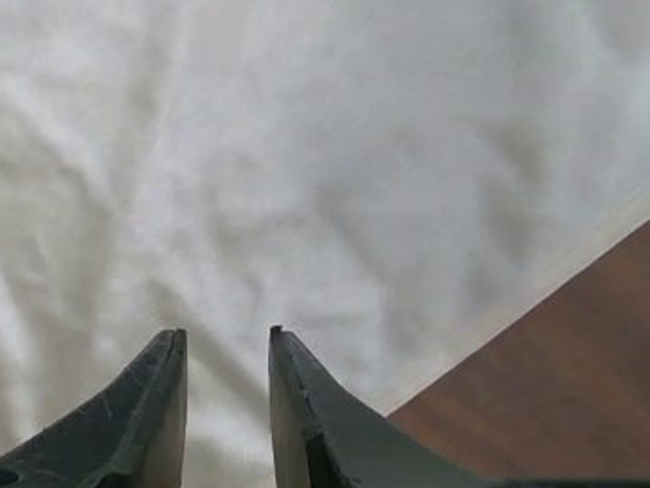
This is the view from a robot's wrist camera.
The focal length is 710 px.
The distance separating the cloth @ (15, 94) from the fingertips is 11.8 cm.
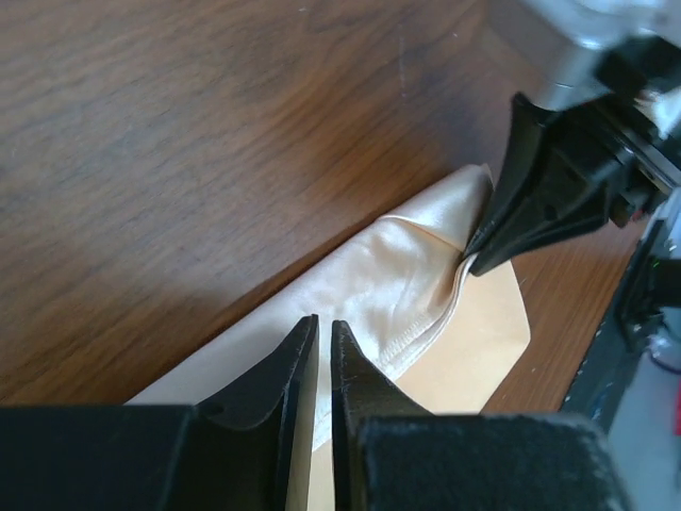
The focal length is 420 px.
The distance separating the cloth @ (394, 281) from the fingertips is 8.2 cm.
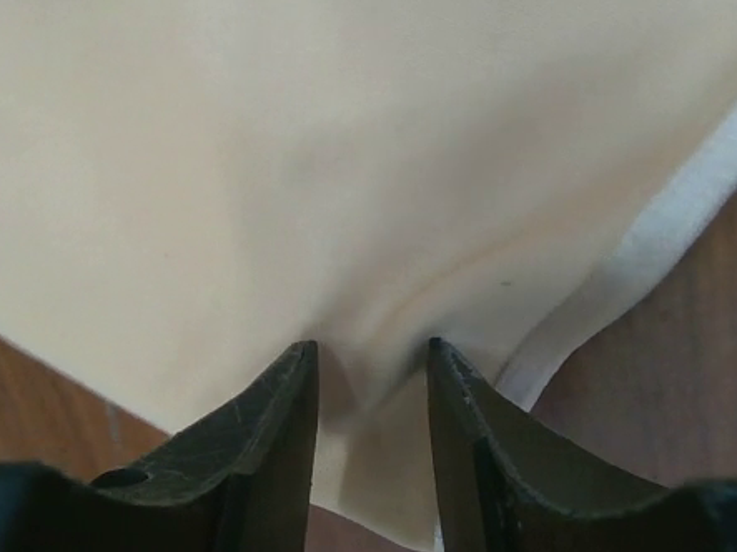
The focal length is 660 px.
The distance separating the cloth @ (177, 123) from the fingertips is 6.9 cm.
